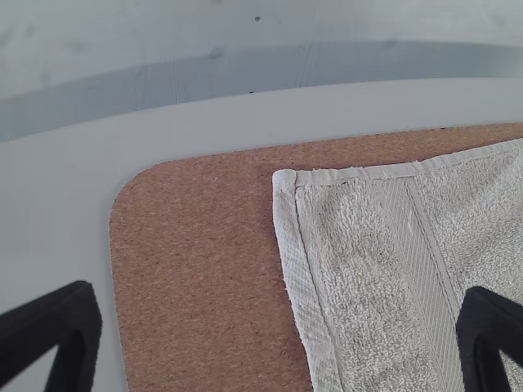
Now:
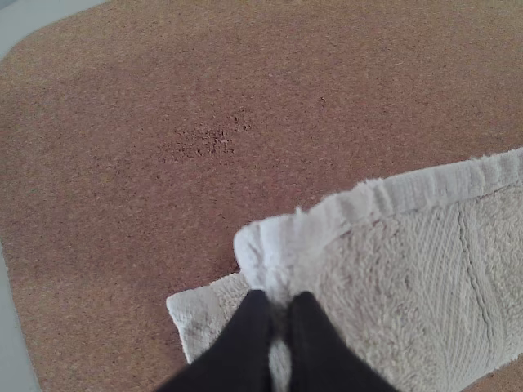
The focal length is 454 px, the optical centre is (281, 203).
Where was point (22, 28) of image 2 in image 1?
[150, 153]
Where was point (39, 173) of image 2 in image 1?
[186, 338]
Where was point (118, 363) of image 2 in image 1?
out of view
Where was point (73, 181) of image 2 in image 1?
[229, 355]
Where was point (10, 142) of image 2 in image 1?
[144, 294]
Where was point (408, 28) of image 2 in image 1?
out of view
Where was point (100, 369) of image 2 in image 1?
out of view
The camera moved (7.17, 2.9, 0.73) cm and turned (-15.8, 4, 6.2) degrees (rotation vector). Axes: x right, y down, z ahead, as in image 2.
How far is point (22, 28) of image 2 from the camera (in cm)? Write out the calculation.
Match in image 1: (150, 153)
Lens distortion: too large to triangulate
Depth by eye ~ 23.2 cm
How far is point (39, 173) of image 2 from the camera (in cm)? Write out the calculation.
Match in image 1: (186, 338)
Lens distortion: too large to triangulate
Depth by eye ~ 20.7 cm
